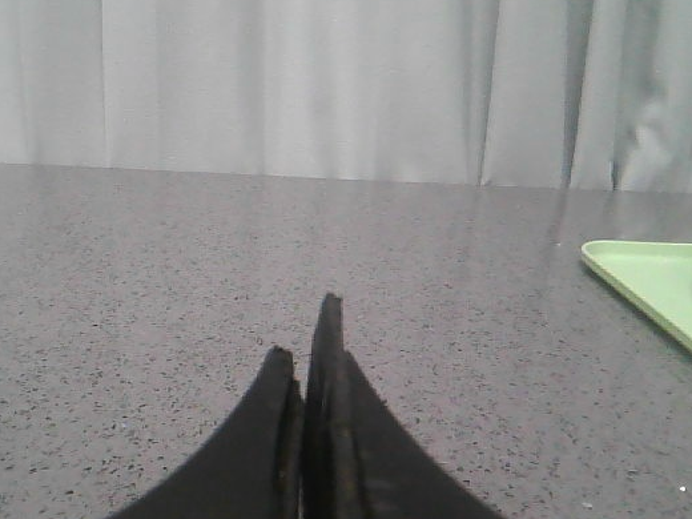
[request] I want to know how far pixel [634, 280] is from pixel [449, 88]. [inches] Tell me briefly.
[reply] Best guess: 13.7 in.
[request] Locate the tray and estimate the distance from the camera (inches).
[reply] [668, 298], 18.4 in
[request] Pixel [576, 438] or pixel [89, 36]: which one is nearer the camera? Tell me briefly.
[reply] Pixel [576, 438] is closer to the camera.
